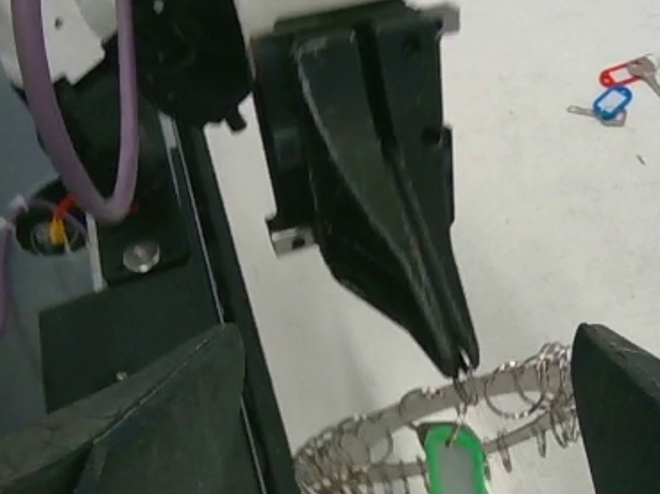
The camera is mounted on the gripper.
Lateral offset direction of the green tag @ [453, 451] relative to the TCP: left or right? right
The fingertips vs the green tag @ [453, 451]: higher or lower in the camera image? higher
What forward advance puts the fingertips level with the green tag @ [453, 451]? 2.8 centimetres
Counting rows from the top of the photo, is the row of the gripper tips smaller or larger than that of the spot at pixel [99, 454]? smaller
